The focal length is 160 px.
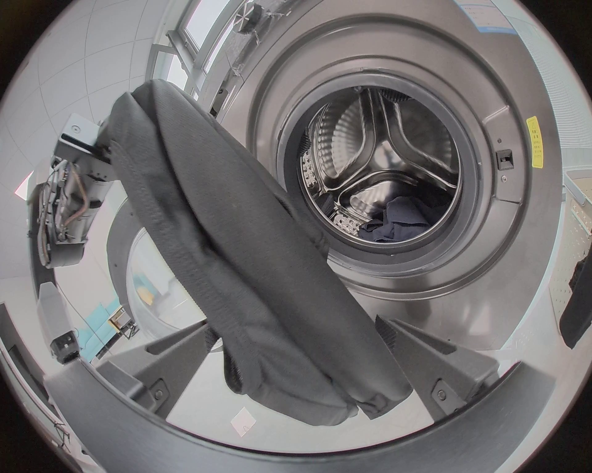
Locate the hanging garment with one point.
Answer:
(246, 258)

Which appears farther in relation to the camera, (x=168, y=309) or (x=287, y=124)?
(x=168, y=309)

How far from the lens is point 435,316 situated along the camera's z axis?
23.6 centimetres

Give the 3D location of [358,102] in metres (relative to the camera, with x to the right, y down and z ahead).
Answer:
(0.173, -0.375, 0.348)

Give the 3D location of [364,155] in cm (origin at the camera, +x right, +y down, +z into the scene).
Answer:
(19.9, -23.7, 41.5)

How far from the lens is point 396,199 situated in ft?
1.243

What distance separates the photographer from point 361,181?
1.585ft

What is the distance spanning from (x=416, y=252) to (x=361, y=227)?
0.300 metres

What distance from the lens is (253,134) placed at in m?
0.262

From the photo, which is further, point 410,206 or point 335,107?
point 335,107

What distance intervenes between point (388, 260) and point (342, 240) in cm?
11.4

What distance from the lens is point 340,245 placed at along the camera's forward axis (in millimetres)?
346

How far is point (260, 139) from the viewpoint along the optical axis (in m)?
0.263

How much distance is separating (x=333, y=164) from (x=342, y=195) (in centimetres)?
11.4

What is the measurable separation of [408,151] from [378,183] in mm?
138

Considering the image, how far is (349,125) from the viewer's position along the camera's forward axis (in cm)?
40.5

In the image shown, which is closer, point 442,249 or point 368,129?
point 442,249

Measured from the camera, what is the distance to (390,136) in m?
0.339
